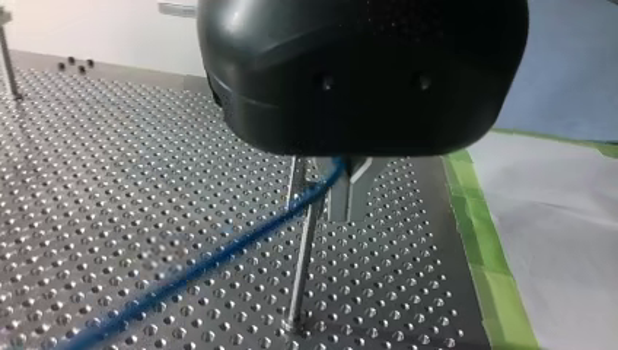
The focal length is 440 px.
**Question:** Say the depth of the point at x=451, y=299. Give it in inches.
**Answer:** approximately 14.9 inches

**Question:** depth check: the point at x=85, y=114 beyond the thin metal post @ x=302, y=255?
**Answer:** yes

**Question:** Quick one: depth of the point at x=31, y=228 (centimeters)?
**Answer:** approximately 37.8 centimeters

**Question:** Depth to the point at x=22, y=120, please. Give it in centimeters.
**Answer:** approximately 52.2 centimeters

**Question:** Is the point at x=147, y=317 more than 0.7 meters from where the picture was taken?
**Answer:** no

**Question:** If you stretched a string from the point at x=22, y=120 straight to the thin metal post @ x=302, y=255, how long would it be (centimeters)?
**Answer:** approximately 42.5 centimeters

